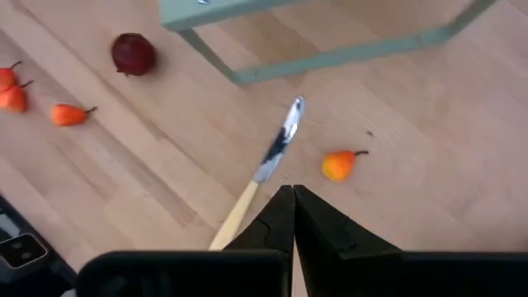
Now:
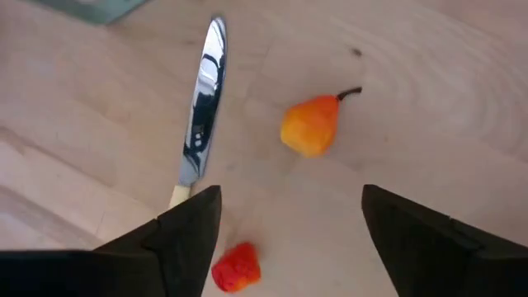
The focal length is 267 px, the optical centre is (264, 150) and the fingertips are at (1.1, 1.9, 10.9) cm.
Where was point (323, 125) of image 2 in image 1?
[347, 166]
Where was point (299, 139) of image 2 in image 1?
[332, 171]
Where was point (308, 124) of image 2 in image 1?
[339, 164]
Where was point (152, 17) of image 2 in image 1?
[267, 88]
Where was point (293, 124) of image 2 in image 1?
[331, 162]
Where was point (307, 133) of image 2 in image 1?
[337, 168]
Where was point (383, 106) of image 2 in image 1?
[378, 164]
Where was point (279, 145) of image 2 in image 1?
[317, 171]
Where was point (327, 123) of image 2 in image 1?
[349, 166]
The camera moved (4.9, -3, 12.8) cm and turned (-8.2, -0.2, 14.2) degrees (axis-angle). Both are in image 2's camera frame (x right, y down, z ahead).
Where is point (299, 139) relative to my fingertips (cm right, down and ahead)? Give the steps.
Same point in image 1: (332, 171)
Lens distortion: small
Corrected for the turn = (332, 171) rotated by (8.2, 0.2, -14.2) degrees = (332, 116)
Disparity in x = 332 − 299 = 33 px
Pixels from centre = 332 − 264 = 68 px
Depth = (focal length × move right − pixels from centre × move ahead) / disparity = (267 × 4.9 − 68 × 12.8) / 33 = (1308.3 − 870.4) / 33 = 437.9 / 33 = 13.3 cm
Right of the camera = (x − centre x) × depth / focal length = (299 − 264) × 13.3 / 267 = 1.7 cm
Down from the camera = (y − centre y) × depth / focal length = (139 − 150) × 13.3 / 267 = -0.5 cm
Offset = (right, down, depth) − fingertips = (1.7, -0.5, 13.3) − (1.1, 1.9, 10.9) = (0.6, -2.4, 2.4) cm
If I closed now, would that point be between the fingertips? no
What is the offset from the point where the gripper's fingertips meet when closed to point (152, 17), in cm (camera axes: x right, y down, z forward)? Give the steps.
Same point in image 1: (267, 88)
Lens distortion: small
Corrected for the turn = (267, 88) rotated by (8.2, 0.2, -14.2) degrees = (247, 48)
Disparity in x = 247 − 152 = 95 px
Pixels from centre = 247 − 264 = -17 px
Depth = (focal length × move right − pixels from centre × move ahead) / disparity = (267 × 4.9 − (-17) × 12.8) / 95 = (1308.3 − (-217.6)) / 95 = 1525.9 / 95 = 16.1 cm
Right of the camera ≈ -6.9 cm
Down from the camera ≈ -8.1 cm
Offset = (right, down, depth) − fingertips = (-6.9, -8.1, 16.1) − (1.1, 1.9, 10.9) = (-8.0, -10.0, 5.2) cm
If I closed now, would that point be between the fingertips? no
